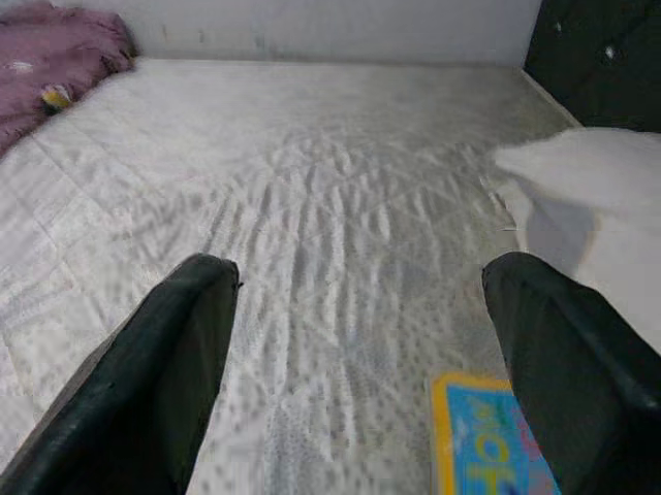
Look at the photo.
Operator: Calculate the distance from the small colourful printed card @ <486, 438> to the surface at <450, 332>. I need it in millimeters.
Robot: Approx. 130 mm
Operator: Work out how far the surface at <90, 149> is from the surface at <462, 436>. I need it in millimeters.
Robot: Approx. 866 mm
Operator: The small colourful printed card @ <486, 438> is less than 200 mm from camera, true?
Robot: Nope
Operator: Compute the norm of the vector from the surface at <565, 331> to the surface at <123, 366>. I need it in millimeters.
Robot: Approx. 70 mm
